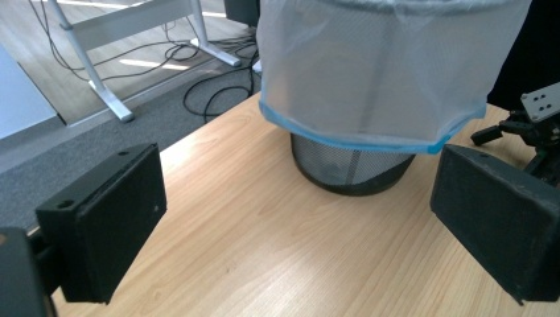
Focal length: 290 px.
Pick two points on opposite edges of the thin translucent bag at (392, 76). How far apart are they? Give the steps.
Actual size ≈ 23.8 cm
Edges: (263, 76), (495, 76)
Size in the image = 495 − 263 = 232 px
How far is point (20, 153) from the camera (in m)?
1.387
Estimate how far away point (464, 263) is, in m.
0.347
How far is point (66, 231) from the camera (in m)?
0.057
